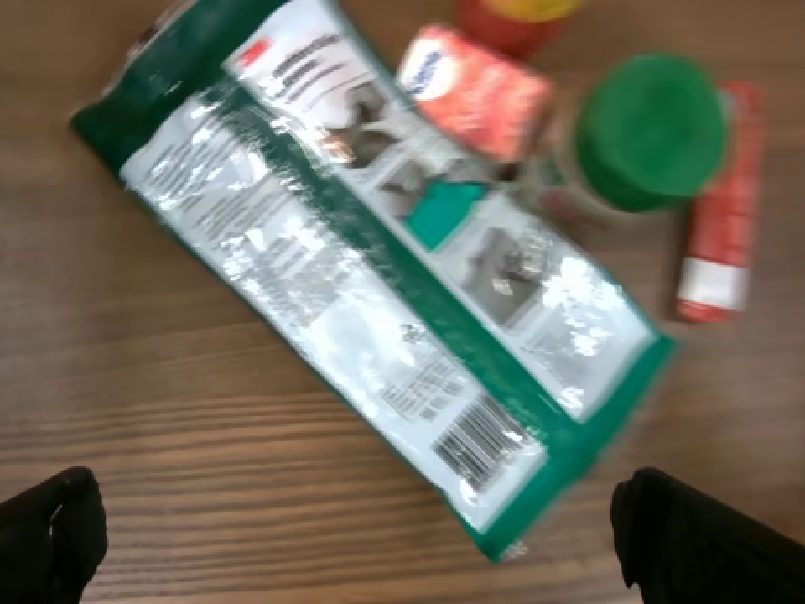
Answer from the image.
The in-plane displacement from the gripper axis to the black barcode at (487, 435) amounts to 5.5 centimeters to the right and 9.2 centimeters down.
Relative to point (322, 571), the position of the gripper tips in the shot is higher.
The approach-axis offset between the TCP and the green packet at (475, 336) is 14.5 centimeters.
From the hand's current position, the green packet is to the right.
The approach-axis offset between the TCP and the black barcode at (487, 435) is 12.6 centimeters.
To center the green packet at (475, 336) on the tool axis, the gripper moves 4.9 centimeters to the right and 5.0 centimeters down.
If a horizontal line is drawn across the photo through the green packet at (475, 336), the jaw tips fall below it.
